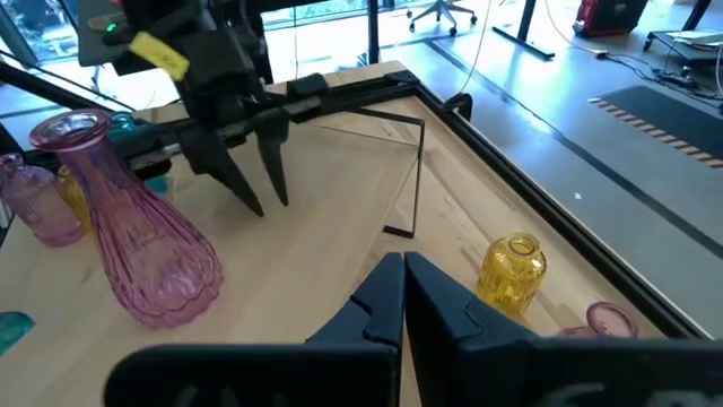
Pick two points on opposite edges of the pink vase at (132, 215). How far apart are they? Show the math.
Physical span ≈ 15.0 cm
Edge pixels: (75, 110), (190, 320)
Apparent span = √((190 − 75)² + (320 − 110)²) = 239 px
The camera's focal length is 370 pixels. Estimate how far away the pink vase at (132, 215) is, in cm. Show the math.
Distance = focal length × physical span / apparent span = 370 × 15.0 / 239 = 23.2 cm
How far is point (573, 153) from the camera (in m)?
2.023
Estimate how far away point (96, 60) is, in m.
0.871
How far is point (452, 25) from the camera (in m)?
3.368
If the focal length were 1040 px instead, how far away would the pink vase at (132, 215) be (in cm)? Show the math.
Distance = focal length × physical span / apparent span = 1040 × 15.0 / 239 = 65.3 cm
